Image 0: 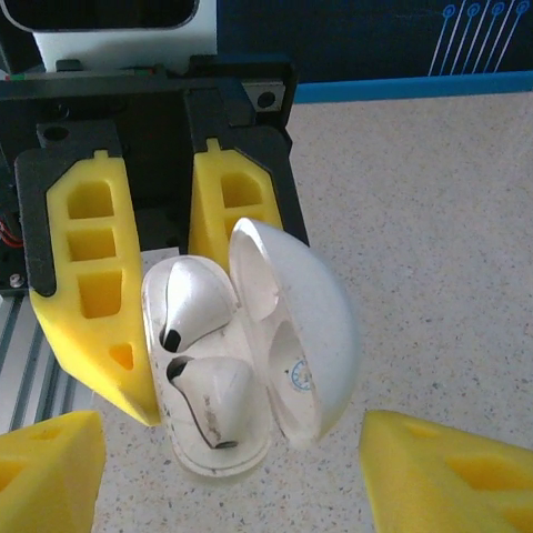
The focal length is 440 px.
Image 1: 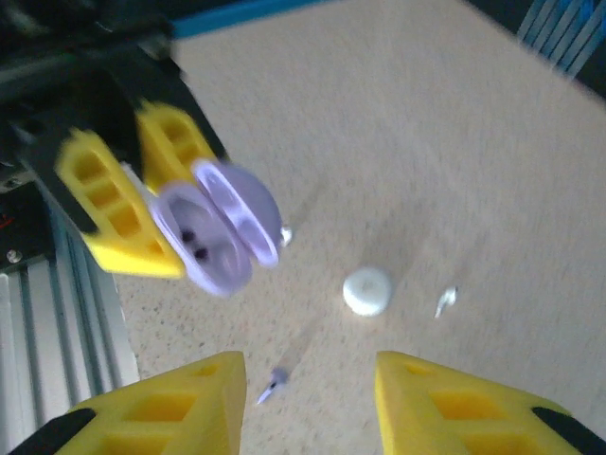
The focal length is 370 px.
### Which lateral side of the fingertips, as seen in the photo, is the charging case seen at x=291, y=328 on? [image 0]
right

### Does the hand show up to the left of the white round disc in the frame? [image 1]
yes

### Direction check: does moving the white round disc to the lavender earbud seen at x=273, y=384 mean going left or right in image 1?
left

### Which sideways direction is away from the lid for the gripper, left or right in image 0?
left

